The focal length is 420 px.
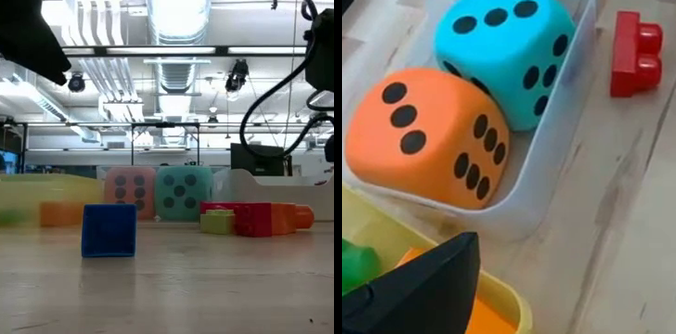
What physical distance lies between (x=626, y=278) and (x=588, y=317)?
3.6 cm

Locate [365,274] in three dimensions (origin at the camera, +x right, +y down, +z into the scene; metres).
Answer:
(-0.097, 0.074, 0.301)

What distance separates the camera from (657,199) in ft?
0.936

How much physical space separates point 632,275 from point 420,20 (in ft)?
1.074

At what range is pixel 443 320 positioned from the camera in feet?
0.285

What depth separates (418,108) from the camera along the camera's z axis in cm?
27.0

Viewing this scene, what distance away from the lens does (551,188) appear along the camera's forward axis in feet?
1.016

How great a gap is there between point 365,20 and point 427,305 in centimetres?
44.0

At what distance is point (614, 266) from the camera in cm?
27.4

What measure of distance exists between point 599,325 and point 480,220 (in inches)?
4.09

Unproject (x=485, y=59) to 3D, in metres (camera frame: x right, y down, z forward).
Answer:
(-0.014, -0.069, 0.273)

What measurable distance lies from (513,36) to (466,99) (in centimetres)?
5.3

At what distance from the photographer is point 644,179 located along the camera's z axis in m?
0.295

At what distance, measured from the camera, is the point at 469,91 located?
270 mm

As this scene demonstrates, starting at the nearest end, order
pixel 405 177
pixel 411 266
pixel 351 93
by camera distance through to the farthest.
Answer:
pixel 411 266 → pixel 405 177 → pixel 351 93

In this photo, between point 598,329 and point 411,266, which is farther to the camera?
point 598,329

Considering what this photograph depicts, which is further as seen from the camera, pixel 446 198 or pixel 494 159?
pixel 494 159

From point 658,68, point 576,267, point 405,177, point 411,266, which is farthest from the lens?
point 658,68

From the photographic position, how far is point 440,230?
0.324m

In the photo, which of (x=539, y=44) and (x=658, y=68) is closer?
(x=539, y=44)

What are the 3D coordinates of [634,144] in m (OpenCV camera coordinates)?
(0.096, -0.017, 0.310)

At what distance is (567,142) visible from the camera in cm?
32.8
